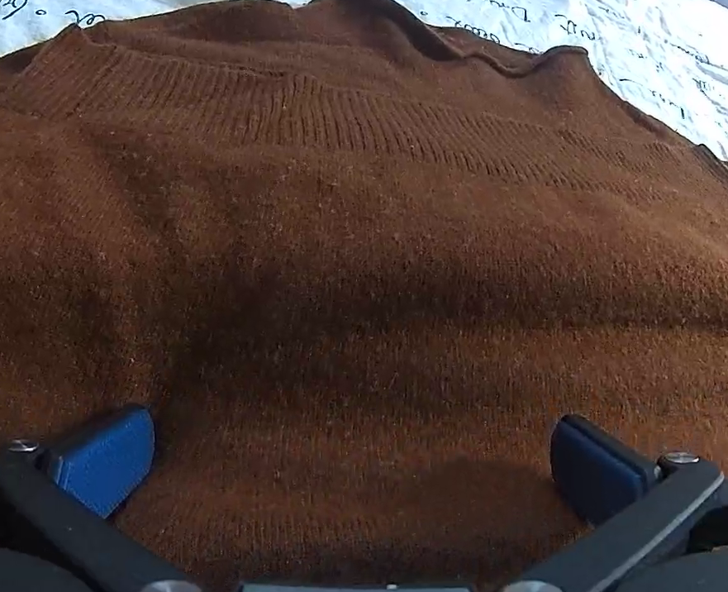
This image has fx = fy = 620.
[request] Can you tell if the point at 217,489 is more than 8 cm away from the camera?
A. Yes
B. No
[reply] A.
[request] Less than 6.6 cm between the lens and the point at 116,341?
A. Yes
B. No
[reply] B.
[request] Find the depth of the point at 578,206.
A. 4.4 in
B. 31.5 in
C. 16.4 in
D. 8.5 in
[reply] D.
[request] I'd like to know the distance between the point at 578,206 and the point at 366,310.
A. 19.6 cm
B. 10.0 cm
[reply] B.
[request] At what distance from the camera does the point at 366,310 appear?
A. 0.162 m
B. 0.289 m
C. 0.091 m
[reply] A.
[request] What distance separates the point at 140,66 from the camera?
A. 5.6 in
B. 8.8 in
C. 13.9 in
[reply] B.
